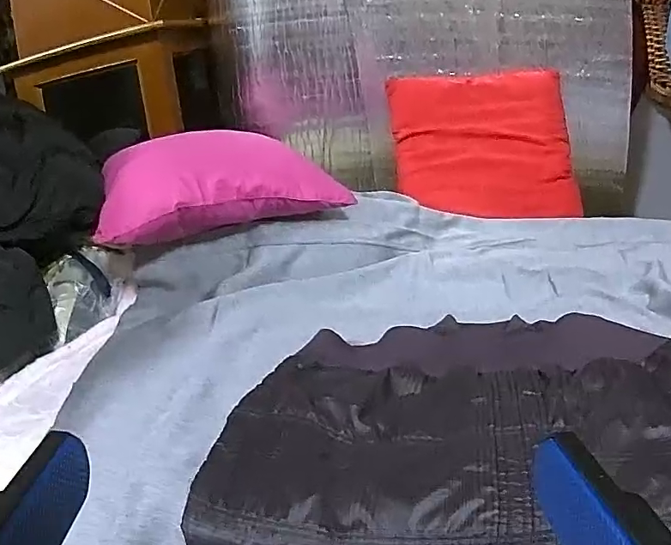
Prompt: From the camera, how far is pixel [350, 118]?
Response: approx. 125.3 cm

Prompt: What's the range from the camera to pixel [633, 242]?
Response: approx. 84.2 cm

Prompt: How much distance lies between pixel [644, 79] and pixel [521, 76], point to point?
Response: approx. 33.5 cm

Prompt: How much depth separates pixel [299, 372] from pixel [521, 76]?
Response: approx. 57.7 cm

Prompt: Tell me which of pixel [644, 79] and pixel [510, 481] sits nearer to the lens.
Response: pixel [510, 481]

